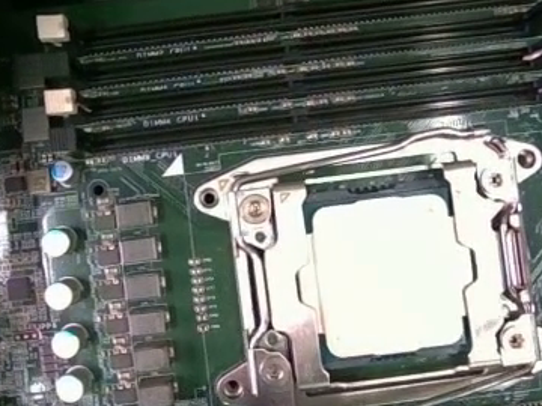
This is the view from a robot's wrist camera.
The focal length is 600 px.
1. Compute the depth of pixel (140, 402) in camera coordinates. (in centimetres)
16.5 centimetres
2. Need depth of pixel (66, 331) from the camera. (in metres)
0.164 metres
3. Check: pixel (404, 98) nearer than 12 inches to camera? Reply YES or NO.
YES
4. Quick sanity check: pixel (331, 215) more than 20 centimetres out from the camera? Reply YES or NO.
NO
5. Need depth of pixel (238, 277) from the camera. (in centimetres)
17.1 centimetres
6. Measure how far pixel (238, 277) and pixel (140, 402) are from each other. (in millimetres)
44 millimetres
